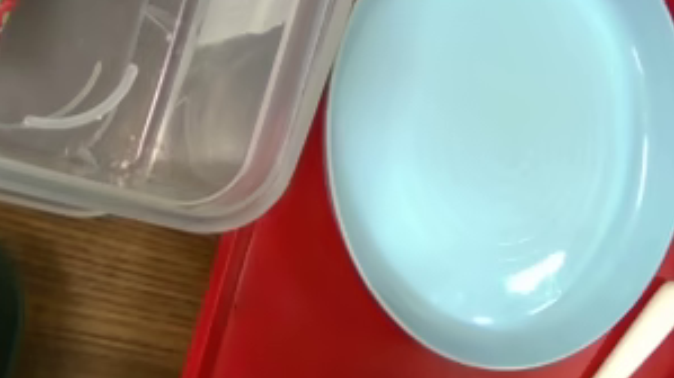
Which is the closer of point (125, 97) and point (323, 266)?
point (125, 97)

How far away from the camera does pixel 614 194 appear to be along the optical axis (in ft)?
1.089

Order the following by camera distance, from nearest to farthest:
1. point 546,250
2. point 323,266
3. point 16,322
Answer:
point 16,322 < point 323,266 < point 546,250

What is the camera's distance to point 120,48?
9.43 inches

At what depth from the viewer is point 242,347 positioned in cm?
26.1

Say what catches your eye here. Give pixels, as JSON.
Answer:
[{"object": "clear tub", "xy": [242, 106]}]

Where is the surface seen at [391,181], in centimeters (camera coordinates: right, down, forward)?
(2.1, -0.2, 28.4)

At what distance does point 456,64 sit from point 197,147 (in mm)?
120

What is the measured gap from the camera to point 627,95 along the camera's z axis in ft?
1.081

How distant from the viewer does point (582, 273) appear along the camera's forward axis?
12.77 inches

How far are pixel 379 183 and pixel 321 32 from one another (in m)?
0.126

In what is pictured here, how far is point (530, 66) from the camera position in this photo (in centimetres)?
31.2

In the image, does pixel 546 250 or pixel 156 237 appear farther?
pixel 546 250

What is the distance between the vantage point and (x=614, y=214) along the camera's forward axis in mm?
332

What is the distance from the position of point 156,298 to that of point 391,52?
0.126m

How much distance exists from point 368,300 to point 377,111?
7.3 cm

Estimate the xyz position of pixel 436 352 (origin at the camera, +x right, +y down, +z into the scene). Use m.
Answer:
(0.039, 0.064, 0.279)

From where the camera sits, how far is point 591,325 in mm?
315
